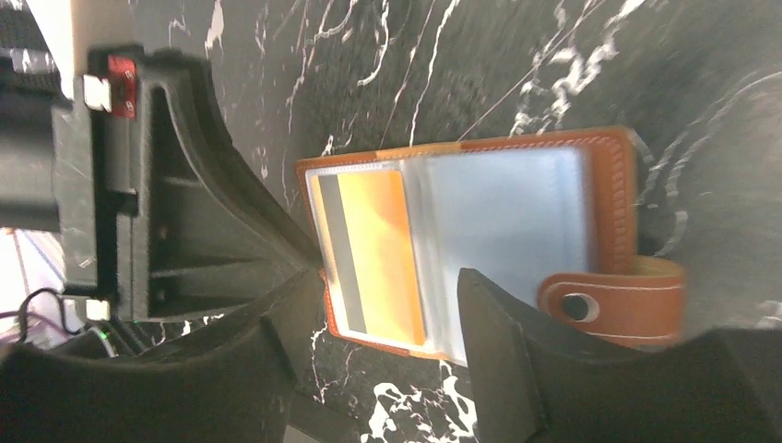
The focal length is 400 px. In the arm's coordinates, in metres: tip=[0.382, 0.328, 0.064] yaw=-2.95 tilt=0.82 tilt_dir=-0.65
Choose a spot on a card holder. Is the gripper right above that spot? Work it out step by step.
Card holder: pixel (416, 217)
Spot straight below the gripper: (417, 247)
Error right in the picture ≈ 0.000 m
Error up in the picture ≈ 0.013 m
Picture right, in the arm's axes = (cos(yaw), sin(yaw)) = (cos(-2.95), sin(-2.95)) = (-0.982, -0.190)
Picture up, in the arm's axes = (-sin(yaw), cos(yaw)) = (0.190, -0.982)
Move = error right × picture right + error up × picture up = 0.000 × (-0.982, -0.190) + 0.013 × (0.190, -0.982) = (0.002, -0.013) m
Goal = tip + move = (0.382, 0.328) + (0.002, -0.013) = (0.384, 0.315) m
Length of the move = √(0.002² + (-0.013)²) = 0.013 m
Lined up (within 0.02 m)? 0.013 < 0.02, so yes
